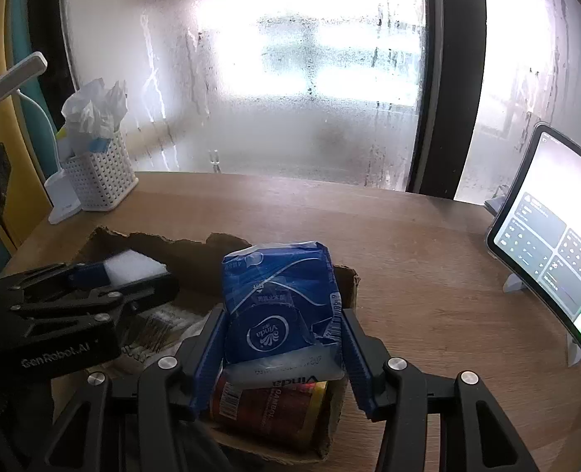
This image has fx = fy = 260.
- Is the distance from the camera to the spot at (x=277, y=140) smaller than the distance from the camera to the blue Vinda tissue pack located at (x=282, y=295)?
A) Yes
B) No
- B)
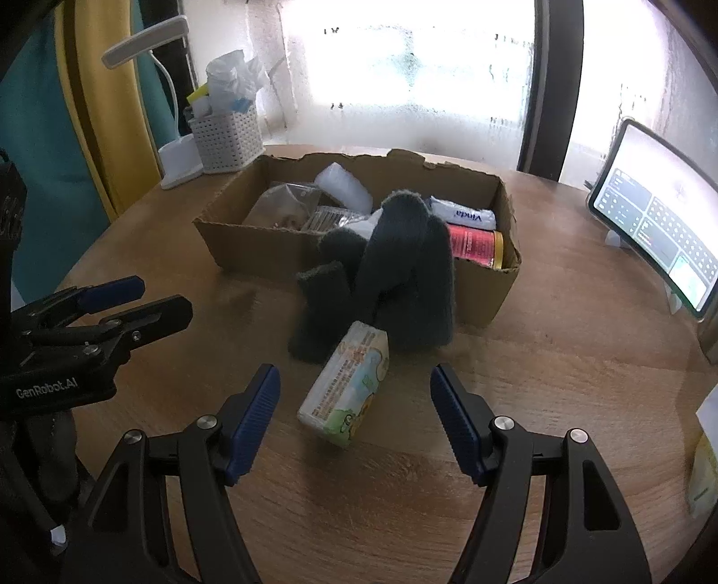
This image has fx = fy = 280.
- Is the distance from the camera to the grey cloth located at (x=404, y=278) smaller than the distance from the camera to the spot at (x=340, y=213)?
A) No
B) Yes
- B)
